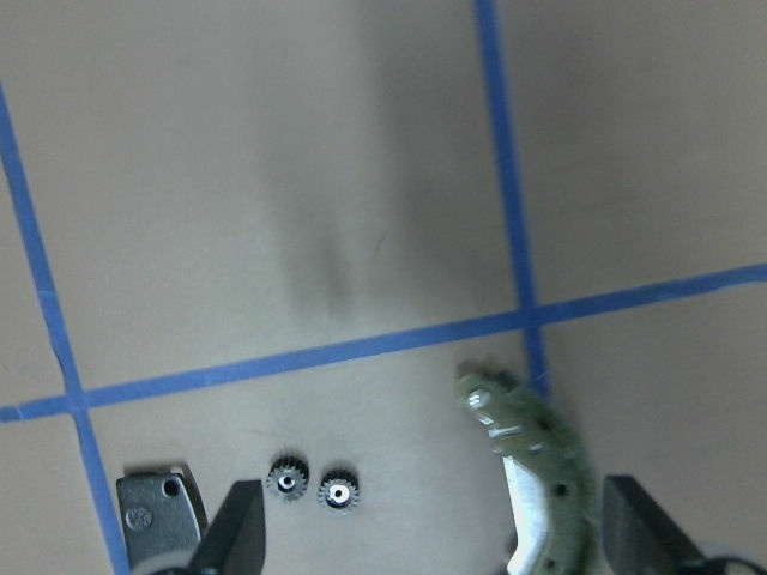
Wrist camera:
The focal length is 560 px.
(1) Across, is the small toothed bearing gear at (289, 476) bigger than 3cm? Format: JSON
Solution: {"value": false}
